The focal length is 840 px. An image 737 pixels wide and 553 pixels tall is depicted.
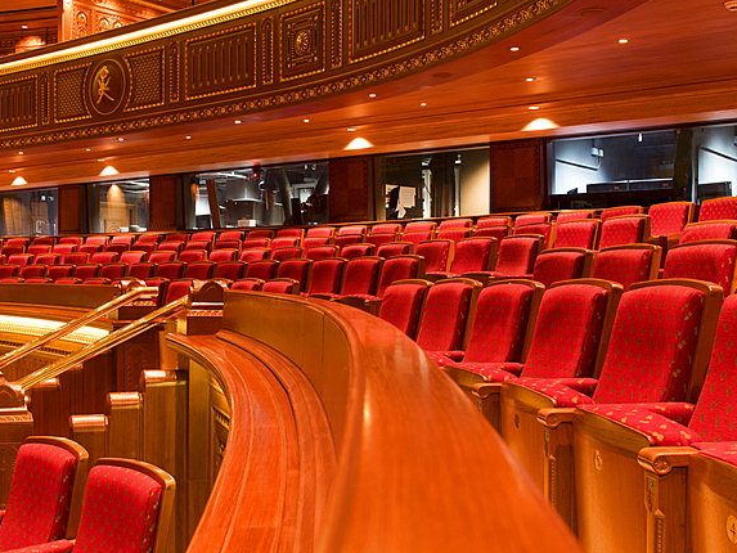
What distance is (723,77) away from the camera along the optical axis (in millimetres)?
6832

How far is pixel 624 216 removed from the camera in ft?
15.7

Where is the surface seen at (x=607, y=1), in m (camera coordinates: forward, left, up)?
(4.60, -1.24, 1.44)

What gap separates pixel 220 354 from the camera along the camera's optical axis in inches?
96.4

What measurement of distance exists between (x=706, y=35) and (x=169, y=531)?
518 centimetres

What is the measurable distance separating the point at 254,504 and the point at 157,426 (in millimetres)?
2011

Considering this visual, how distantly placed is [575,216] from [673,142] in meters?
2.07

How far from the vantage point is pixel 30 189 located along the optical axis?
36.6 feet

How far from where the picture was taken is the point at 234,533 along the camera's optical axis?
917mm

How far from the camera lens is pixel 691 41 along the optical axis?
5860 mm

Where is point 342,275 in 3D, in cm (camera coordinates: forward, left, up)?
(443, 14, 0)

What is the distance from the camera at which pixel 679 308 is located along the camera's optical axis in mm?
1826

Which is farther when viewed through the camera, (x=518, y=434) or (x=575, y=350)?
(x=575, y=350)

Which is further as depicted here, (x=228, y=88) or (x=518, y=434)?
(x=228, y=88)

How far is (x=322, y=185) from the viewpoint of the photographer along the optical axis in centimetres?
922

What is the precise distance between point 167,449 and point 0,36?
1064 centimetres

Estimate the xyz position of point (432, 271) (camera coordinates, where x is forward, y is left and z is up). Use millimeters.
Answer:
(5035, -369, 26)

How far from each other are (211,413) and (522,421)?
1.26 m

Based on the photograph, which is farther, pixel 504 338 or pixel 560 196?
pixel 560 196

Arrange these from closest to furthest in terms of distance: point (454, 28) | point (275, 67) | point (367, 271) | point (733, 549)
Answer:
point (733, 549), point (367, 271), point (454, 28), point (275, 67)

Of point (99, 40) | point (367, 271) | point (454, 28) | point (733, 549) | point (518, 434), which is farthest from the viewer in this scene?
point (99, 40)

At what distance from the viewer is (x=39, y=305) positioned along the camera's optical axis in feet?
18.4

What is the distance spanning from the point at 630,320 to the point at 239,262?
11.7ft
